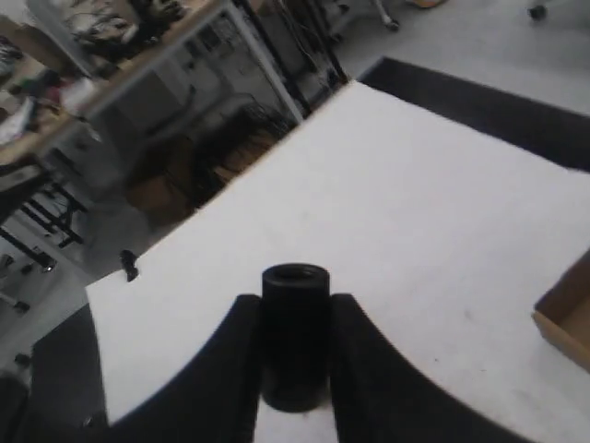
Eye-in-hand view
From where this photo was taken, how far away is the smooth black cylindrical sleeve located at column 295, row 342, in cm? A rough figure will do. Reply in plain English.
Somewhere near 11 cm.
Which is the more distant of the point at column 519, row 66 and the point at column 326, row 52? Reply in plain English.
the point at column 326, row 52
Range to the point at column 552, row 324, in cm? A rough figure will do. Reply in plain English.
The camera is 35 cm from the point at column 552, row 324.
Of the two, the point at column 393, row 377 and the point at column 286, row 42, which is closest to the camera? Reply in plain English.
It's the point at column 393, row 377.
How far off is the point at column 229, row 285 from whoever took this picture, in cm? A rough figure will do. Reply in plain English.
About 62 cm from the camera.
